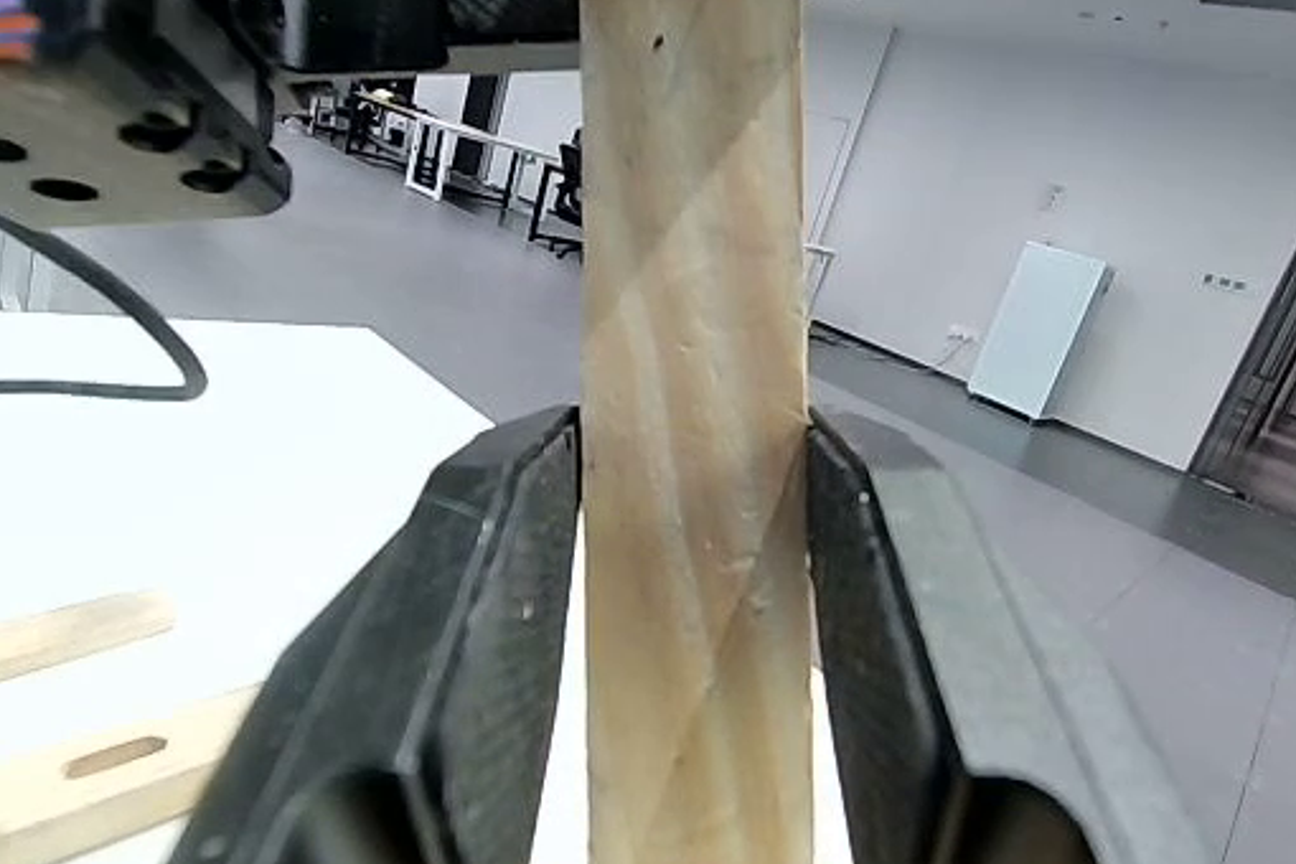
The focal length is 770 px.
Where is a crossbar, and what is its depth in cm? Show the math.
Position in the image: (695, 308)
Edge pixels: (582, 418), (805, 415)
Size in pixels = √((805 - 582)² + (418 - 415)²) = 223 px
Actual size ≈ 2.8 cm
Depth = focal length · actual size / size in pixels = 770 · 2.8 / 223 = 9.7 cm
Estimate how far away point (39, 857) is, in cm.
24.4
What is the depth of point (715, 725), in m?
0.095
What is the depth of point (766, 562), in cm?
9.5
